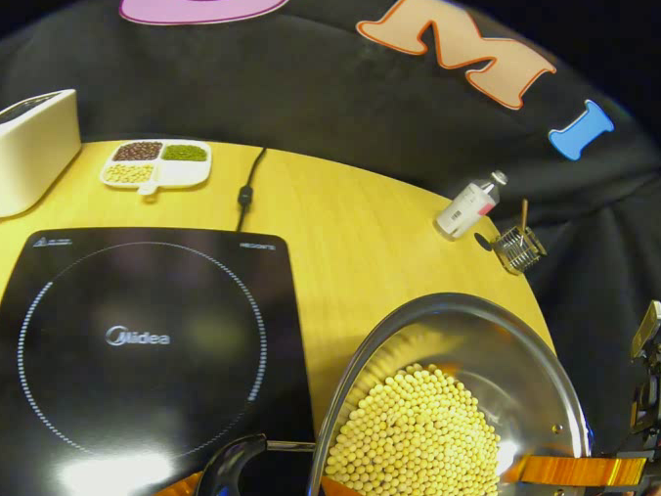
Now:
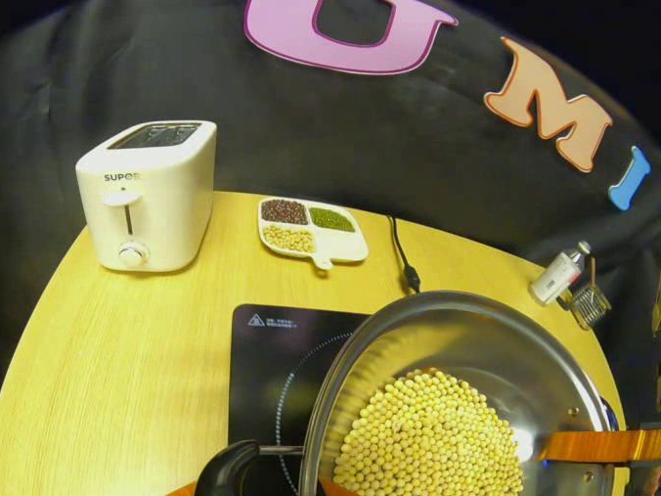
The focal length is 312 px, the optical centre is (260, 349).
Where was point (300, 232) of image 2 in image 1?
[143, 166]
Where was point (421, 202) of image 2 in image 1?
[294, 132]
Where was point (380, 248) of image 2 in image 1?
[231, 173]
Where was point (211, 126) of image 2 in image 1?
[66, 94]
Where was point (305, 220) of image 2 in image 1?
[154, 156]
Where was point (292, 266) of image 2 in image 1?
[124, 196]
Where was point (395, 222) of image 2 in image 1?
[266, 152]
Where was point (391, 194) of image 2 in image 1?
[257, 126]
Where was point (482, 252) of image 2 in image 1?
[378, 184]
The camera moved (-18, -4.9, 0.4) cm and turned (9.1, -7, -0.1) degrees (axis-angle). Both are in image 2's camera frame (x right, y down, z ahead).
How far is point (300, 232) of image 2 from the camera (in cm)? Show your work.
Match in image 1: (143, 166)
Lens distortion: too large to triangulate
Depth by eye ≈ 41.3 cm
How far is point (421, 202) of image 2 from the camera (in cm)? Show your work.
Match in image 1: (294, 132)
Lens distortion: too large to triangulate
Depth by eye ≈ 46.9 cm
